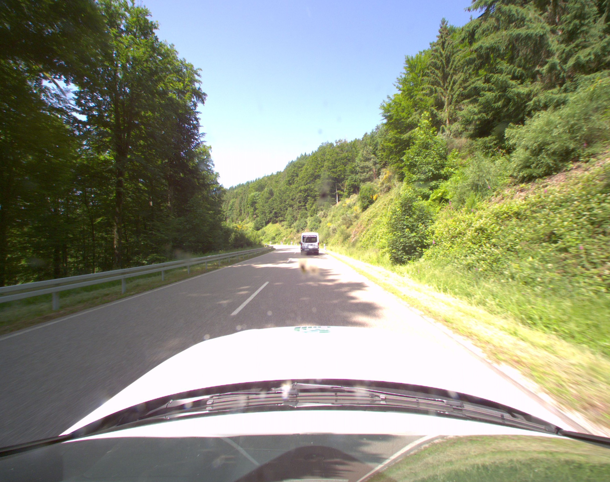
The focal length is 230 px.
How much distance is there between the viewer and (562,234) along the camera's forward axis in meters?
6.39

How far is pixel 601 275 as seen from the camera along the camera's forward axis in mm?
4636

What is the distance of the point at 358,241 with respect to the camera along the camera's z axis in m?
27.6

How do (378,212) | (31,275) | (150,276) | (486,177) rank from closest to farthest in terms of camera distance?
(150,276)
(486,177)
(31,275)
(378,212)

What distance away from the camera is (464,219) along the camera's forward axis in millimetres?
11826

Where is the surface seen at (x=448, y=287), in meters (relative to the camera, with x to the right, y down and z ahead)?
(4.54, 1.54, 7.43)

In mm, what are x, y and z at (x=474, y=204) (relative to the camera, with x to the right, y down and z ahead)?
(8644, -1808, 11972)

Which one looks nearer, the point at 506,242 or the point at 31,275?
the point at 506,242

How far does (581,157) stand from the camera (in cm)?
907

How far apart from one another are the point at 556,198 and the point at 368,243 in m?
15.7

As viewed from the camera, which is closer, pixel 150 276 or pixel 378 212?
pixel 150 276

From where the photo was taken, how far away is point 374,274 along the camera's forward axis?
33.2ft

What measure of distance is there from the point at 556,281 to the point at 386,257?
9389mm

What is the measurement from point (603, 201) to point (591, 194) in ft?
3.44

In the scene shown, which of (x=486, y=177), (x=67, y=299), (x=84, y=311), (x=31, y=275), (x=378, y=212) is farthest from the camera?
(x=378, y=212)

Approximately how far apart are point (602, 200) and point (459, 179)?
9085mm

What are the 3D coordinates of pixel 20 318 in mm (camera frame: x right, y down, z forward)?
(-6468, 1746, 5119)

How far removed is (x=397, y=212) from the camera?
1244cm

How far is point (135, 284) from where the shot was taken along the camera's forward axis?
360 inches

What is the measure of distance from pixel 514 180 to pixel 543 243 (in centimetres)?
665

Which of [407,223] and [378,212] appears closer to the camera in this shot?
[407,223]

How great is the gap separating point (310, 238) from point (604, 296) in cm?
2058

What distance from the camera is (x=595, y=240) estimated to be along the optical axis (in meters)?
5.34
